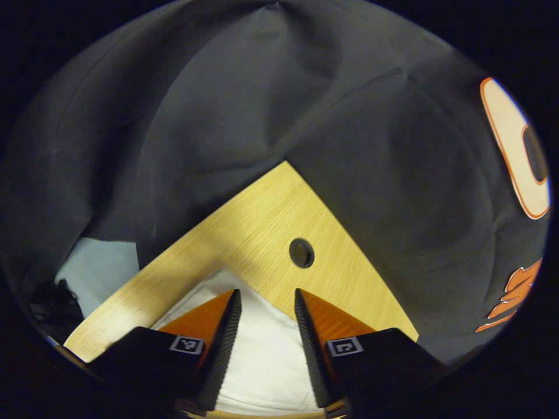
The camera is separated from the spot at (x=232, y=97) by 7.7 inches.
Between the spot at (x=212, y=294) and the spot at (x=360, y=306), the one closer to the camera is the spot at (x=212, y=294).
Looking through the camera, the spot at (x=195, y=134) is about 9.0 inches away.
